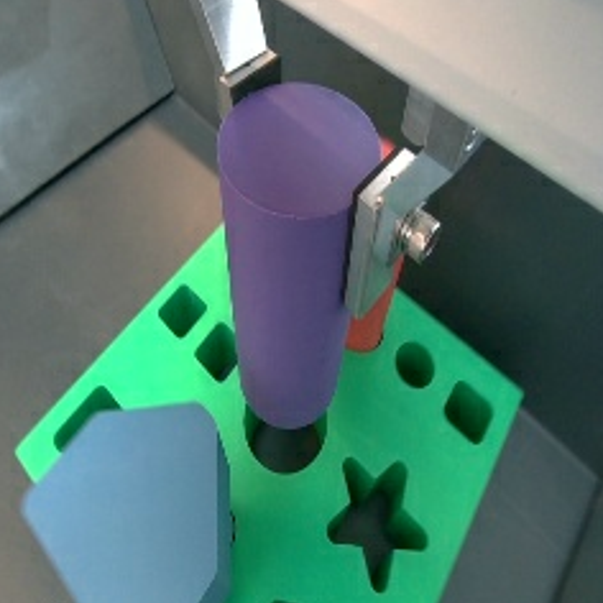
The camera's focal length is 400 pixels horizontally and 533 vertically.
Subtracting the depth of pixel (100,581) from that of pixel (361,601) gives 8.9 cm.
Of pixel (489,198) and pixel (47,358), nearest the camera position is pixel (489,198).
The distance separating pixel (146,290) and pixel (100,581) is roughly 25.0 cm.
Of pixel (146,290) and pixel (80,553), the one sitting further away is pixel (146,290).
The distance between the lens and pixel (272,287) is 13.3 cm.
